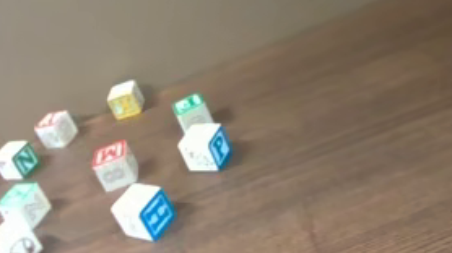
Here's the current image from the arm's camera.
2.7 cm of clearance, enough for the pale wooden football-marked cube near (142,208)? No
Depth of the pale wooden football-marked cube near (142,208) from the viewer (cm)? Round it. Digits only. 39
